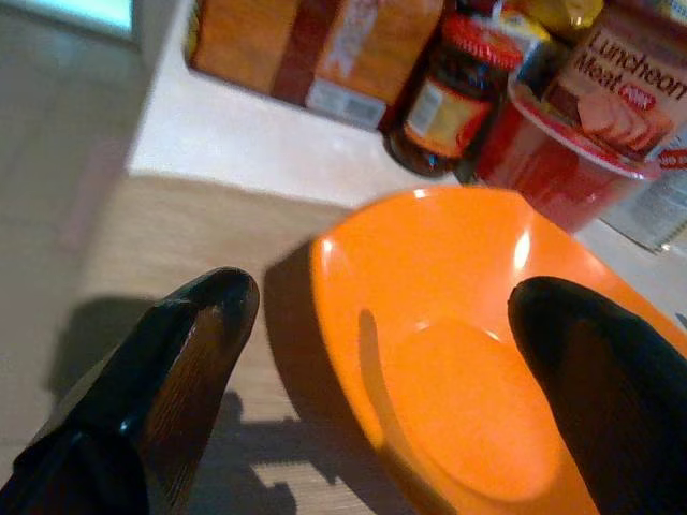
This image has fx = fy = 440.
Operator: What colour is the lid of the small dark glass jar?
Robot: Red
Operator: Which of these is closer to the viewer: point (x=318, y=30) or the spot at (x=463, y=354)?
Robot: The spot at (x=463, y=354)
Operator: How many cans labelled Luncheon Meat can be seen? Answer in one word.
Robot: One
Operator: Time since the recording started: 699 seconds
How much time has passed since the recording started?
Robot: 699 seconds have passed since the recording started.
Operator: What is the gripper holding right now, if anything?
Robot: The gripper doesn't appear to be holding anything, though one finger is over the bowl.
